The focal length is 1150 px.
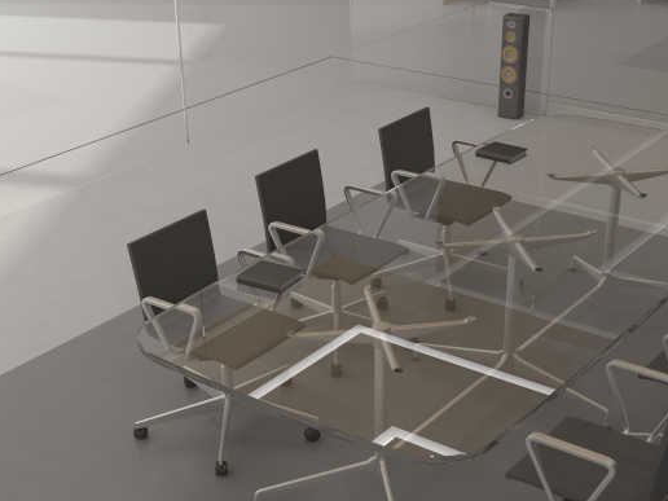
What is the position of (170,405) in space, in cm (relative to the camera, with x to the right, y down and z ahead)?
(-68, 65, 474)

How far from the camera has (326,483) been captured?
4.21m

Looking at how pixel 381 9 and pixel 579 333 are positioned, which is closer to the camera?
pixel 579 333

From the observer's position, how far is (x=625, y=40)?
7681 mm

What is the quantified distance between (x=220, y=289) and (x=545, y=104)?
467cm

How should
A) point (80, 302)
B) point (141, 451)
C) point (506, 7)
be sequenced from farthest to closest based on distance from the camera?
point (506, 7) > point (80, 302) > point (141, 451)

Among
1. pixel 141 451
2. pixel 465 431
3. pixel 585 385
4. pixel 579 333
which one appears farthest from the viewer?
pixel 585 385

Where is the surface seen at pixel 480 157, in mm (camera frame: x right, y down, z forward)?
(669, -421, 5296)

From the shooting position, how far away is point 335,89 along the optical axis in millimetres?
8978

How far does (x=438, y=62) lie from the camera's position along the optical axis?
8638 millimetres

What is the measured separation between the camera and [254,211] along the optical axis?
6714mm

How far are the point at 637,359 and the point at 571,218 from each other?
2.68 feet

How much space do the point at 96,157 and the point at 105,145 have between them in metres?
0.10

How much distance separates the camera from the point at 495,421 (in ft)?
10.7

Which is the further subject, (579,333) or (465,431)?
(579,333)

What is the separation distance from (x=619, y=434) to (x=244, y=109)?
505 cm

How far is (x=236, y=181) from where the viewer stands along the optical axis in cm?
717

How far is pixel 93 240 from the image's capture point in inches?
251

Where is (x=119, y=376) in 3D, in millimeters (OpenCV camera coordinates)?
(-936, 548, 4973)

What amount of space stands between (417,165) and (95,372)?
1891mm

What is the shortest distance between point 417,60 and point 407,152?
10.6ft

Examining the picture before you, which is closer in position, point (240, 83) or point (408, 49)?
point (240, 83)

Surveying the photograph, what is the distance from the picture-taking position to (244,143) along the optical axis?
786 centimetres
